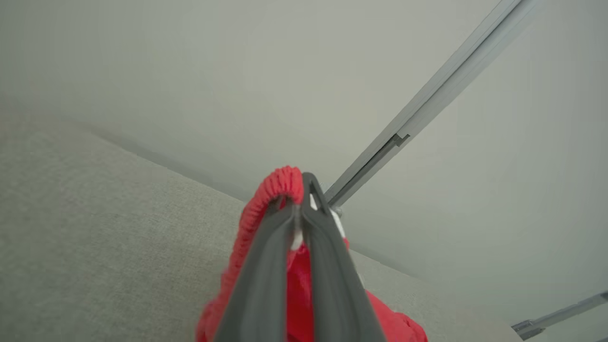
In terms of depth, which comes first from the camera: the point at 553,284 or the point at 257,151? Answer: the point at 257,151
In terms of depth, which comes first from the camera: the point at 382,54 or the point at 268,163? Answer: the point at 382,54
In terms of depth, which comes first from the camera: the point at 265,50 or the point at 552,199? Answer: the point at 265,50
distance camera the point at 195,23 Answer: 41.5 centimeters
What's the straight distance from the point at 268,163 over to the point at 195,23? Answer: 31.7 centimeters
